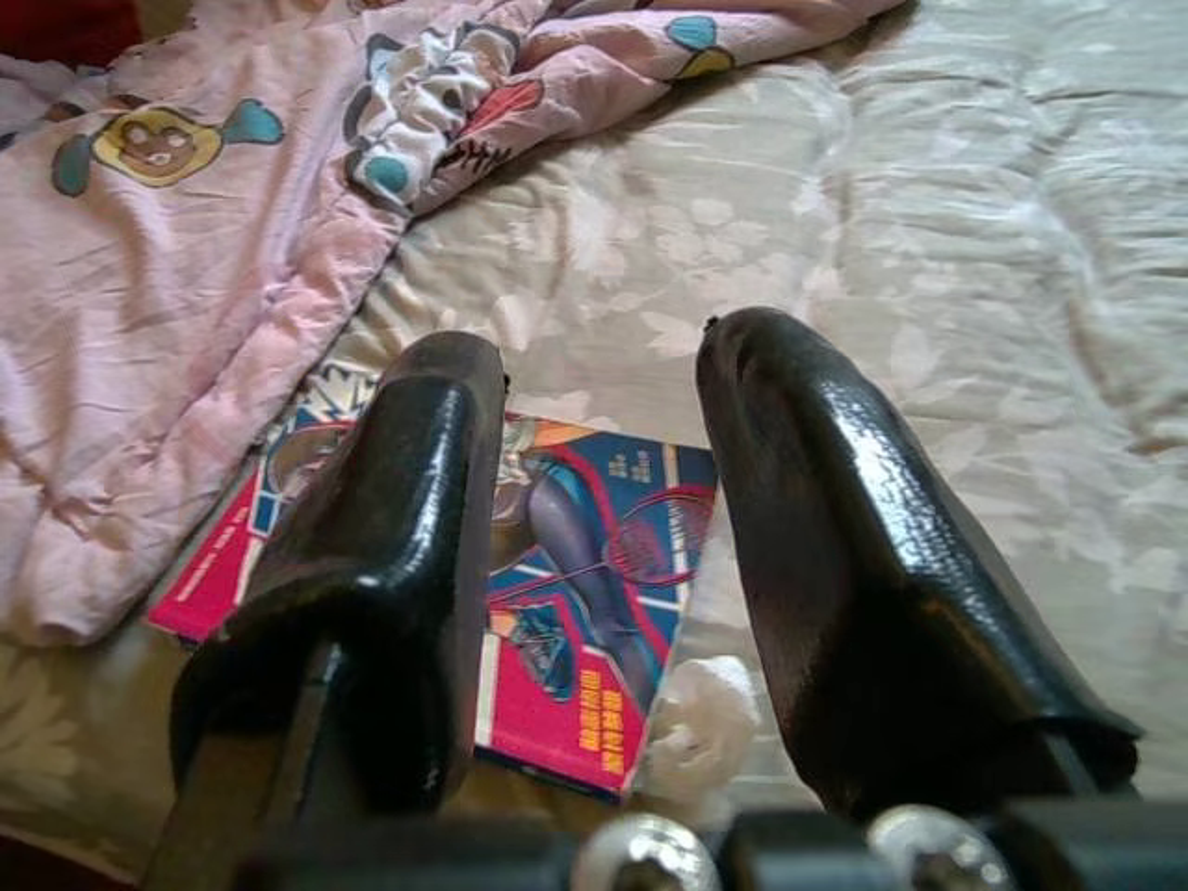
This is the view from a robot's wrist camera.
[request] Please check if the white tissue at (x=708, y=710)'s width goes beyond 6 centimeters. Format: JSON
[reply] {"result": false}
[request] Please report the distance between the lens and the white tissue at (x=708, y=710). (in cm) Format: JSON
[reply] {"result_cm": 25.5}
